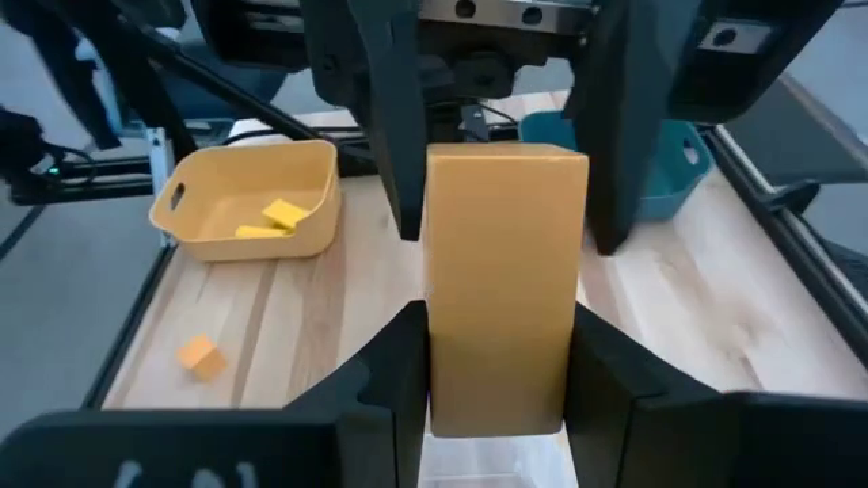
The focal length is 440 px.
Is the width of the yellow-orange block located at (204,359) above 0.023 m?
yes
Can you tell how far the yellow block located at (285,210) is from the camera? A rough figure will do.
56 cm
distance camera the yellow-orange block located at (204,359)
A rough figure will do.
43 cm
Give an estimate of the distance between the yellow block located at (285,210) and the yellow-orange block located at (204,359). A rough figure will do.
21 cm
